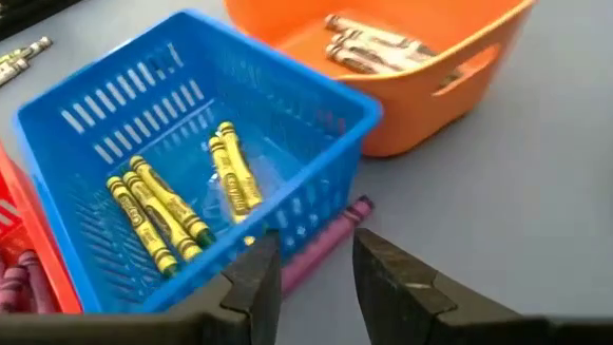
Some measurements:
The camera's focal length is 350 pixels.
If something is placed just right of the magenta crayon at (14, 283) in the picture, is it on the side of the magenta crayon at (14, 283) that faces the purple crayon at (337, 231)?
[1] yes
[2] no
[1] yes
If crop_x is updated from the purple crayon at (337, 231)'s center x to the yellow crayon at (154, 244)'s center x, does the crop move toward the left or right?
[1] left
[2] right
[1] left
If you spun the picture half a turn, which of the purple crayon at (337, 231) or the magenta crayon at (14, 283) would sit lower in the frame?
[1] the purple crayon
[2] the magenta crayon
[1] the purple crayon
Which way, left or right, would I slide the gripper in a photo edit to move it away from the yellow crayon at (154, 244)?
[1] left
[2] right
[2] right
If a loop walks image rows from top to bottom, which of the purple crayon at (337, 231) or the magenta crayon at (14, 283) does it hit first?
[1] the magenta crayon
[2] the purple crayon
[2] the purple crayon
